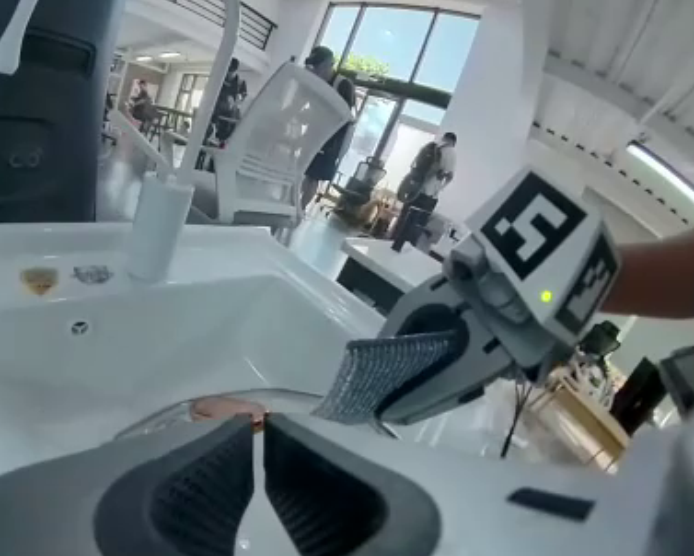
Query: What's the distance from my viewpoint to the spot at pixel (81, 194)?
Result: 328 mm
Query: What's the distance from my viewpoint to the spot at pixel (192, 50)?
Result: 4086 mm
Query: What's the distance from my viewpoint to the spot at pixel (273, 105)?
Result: 749 mm
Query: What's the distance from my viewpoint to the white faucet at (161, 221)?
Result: 229 mm
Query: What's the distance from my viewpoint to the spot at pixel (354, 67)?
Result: 4929 mm
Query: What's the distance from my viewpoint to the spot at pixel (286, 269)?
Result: 451 mm
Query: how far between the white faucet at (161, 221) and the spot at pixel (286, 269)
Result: 241 mm
